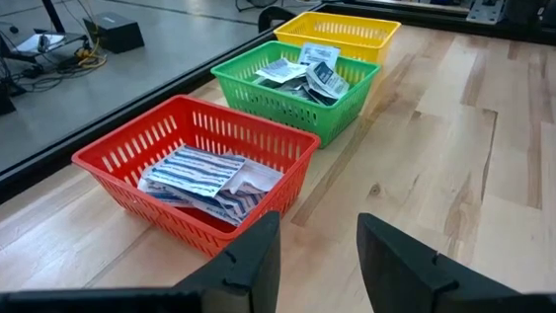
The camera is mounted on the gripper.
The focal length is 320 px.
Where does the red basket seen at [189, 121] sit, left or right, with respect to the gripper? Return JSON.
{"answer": "left"}
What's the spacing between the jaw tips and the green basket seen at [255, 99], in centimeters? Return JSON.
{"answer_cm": 24.6}
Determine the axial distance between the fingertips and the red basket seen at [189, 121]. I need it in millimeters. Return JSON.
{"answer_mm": 206}
